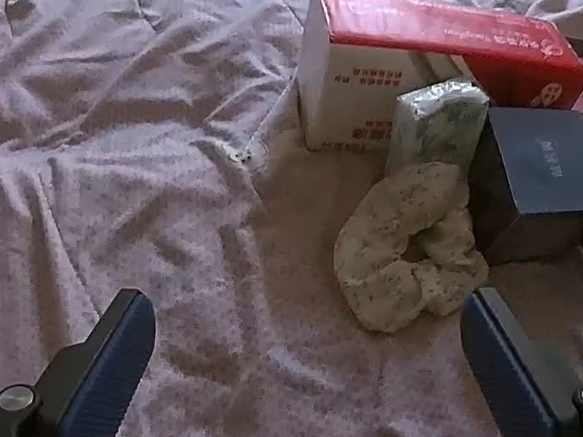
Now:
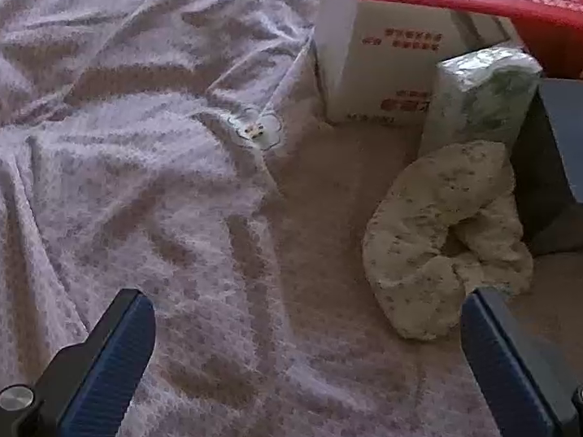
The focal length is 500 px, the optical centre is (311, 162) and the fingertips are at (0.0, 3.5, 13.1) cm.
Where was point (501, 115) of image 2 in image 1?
[455, 140]
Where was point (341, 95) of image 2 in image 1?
[317, 126]
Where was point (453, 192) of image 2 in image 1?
[410, 206]
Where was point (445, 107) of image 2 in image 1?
[402, 133]
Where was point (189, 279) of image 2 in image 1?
[186, 277]
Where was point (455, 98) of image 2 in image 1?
[410, 126]
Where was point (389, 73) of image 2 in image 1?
[359, 106]
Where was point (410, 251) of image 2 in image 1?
[373, 256]
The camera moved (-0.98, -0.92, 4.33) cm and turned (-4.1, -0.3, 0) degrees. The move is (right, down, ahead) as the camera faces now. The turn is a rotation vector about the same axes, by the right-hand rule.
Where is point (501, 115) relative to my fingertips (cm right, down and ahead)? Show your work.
Same point in image 1: (455, 140)
Lens distortion: too large to triangulate
Estimated depth ~ 23.2 cm
Right of the camera ~ 9.4 cm
Down from the camera ~ -2.3 cm
From the fingertips = (right, down, depth) - fingertips = (9.4, -2.3, 23.2) - (0.0, 3.5, 13.1) = (9.4, -5.8, 10.1) cm
If I closed now, would that point be between the fingertips? no
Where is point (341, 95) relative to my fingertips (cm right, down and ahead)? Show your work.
Same point in image 1: (317, 126)
Lens distortion: small
Without the rotation = (317, 126) rotated by (4.1, 0.3, 0) degrees = (320, 90)
Disparity in x = 320 - 341 = -21 px
Pixels from centre = 320 - 311 = 9 px
Depth = (focal length * move right - pixels from centre * move ahead) / disparity = (500 * (-0.98) - 9 * 4.33) / (-21) = (-490 - 38.97) / (-21) = -528.97 / (-21) = 25.2 cm
Right of the camera = (x - centre x) * depth / focal length = (341 - 311) * 25.2 / 500 = 1.5 cm
Down from the camera = (y - centre y) * depth / focal length = (95 - 162) * 25.2 / 500 = -3.4 cm
From the fingertips = (right, down, depth) - fingertips = (1.5, -3.4, 25.2) - (0.0, 3.5, 13.1) = (1.5, -6.9, 12.1) cm
If I closed now, would that point be between the fingertips? no
